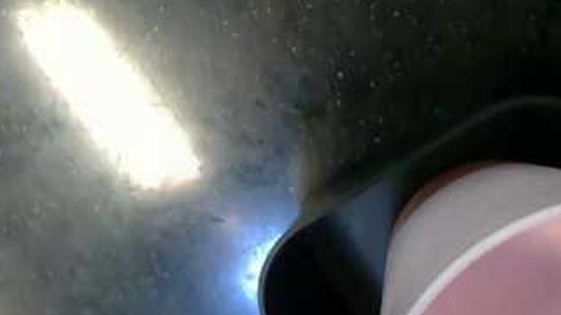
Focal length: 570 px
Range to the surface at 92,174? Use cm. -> 17.1 centimeters.
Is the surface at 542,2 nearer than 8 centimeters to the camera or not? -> No.
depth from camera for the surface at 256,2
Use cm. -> 15.8 centimeters.
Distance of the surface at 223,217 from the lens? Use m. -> 0.173 meters.
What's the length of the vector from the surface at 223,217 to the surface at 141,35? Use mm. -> 56 millimeters.
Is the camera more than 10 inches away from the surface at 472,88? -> No.
